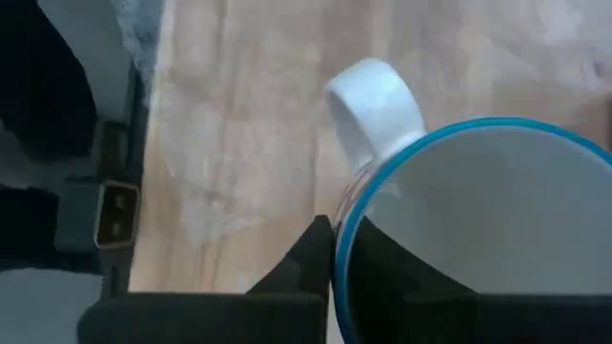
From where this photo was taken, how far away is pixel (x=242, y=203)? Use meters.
0.264
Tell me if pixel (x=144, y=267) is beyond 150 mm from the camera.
Yes.
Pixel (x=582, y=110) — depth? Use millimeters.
304
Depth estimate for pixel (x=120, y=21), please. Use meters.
0.281
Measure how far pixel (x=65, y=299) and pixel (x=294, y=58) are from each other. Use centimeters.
27.6
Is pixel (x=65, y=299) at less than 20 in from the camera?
Yes.
